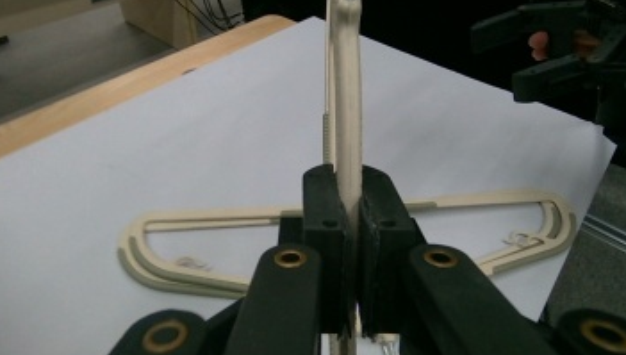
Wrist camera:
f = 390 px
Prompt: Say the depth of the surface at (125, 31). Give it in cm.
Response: 190 cm

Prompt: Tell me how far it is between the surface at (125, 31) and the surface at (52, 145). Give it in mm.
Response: 1754 mm

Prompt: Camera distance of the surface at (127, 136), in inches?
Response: 17 in

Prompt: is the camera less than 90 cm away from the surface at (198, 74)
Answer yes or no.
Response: yes

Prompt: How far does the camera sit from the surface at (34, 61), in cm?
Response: 166 cm

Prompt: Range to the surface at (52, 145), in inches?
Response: 17 in

